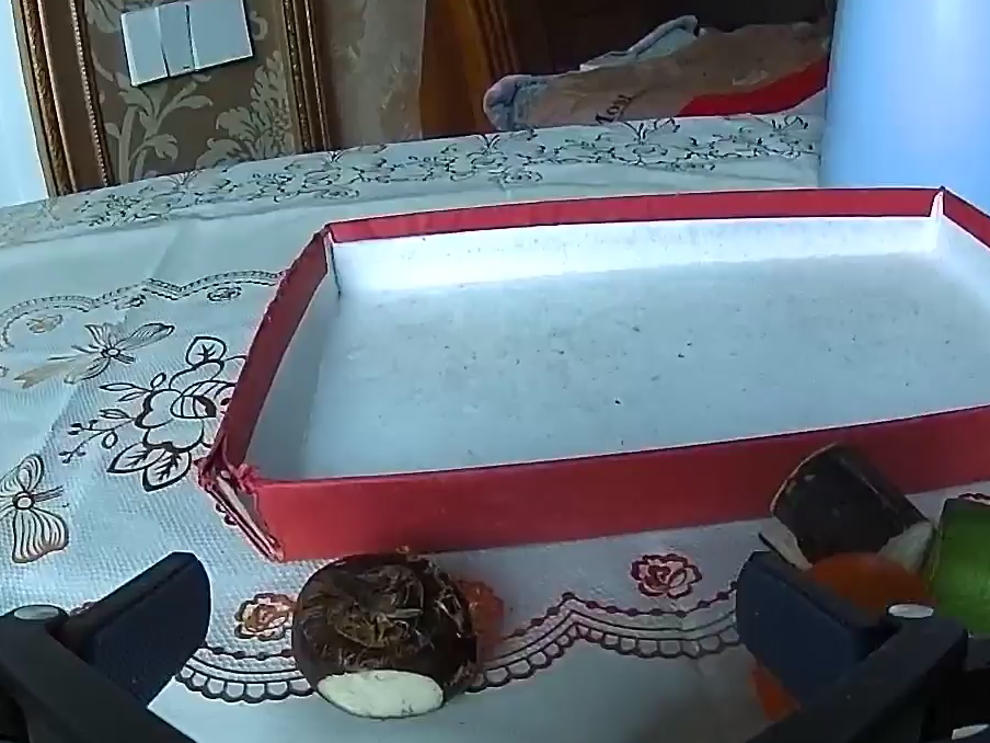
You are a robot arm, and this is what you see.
**Question:** If a cover slid in from the right edge of the image, would the small brown round fruit at column 382, row 636 be hidden before or after the white electric kettle?
**Answer:** after

**Question:** Assuming they are the same real size, which would fill less of this camera's frame, the white electric kettle or the small brown round fruit at column 382, row 636?
**Answer:** the white electric kettle

**Question:** False or true: from the camera, it is false that the white electric kettle is left of the small brown round fruit at column 382, row 636?
**Answer:** true

**Question:** If the picture loses rows of pixels from its bottom, does the small brown round fruit at column 382, row 636 outlast the white electric kettle?
**Answer:** no

**Question:** Suppose both were swapped for identical balls at the same spots. Which ball would appear tinier, the small brown round fruit at column 382, row 636 or the white electric kettle?
**Answer:** the white electric kettle

